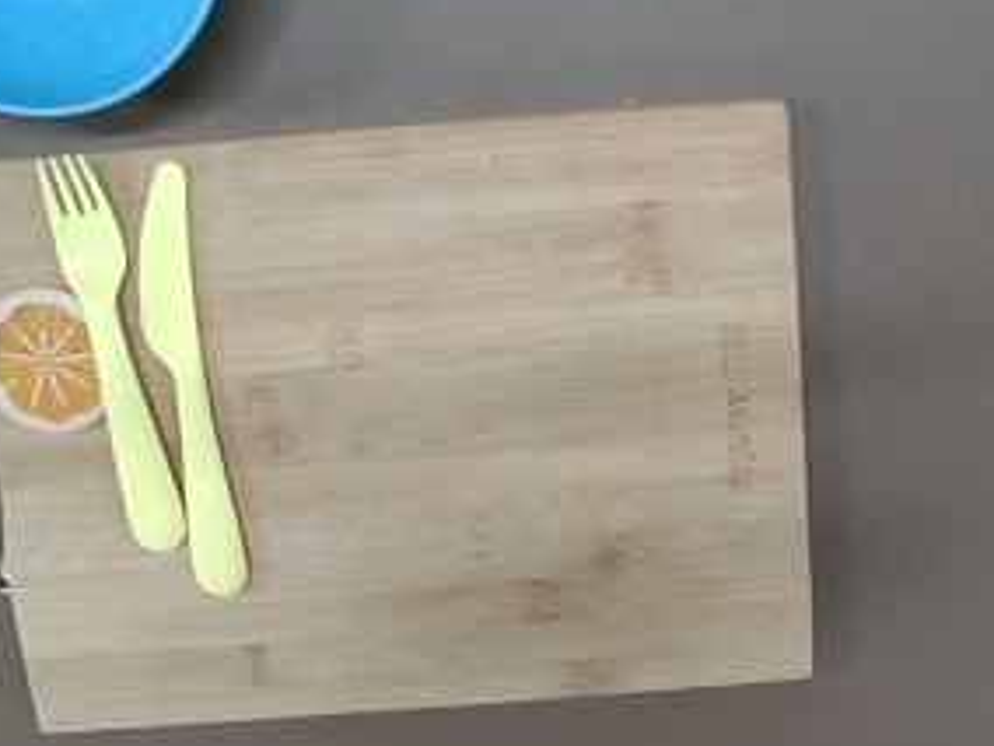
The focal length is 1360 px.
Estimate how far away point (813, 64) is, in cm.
52.1
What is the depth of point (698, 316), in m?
0.53
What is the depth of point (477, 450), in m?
0.54
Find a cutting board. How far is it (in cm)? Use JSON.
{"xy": [502, 344], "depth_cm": 53.3}
